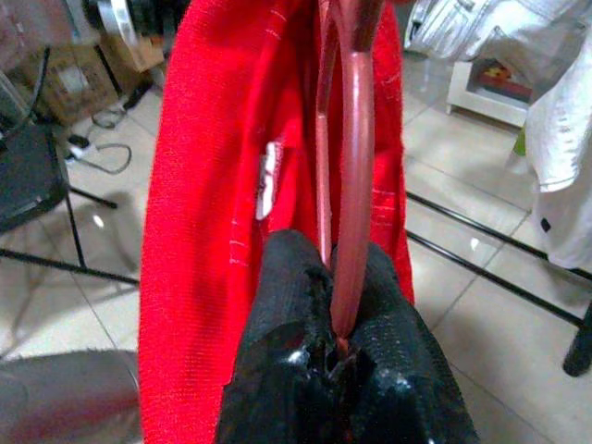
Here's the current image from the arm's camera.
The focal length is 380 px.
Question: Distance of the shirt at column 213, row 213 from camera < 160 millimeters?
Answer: yes

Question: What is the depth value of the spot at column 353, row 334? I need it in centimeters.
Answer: 6.1 centimeters

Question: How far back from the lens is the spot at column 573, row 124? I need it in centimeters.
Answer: 53.4 centimeters

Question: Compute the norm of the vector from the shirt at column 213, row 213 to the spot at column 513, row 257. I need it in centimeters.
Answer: 105.6 centimeters

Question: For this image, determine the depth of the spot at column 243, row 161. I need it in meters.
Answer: 0.127 meters

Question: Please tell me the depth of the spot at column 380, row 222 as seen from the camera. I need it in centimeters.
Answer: 15.1 centimeters

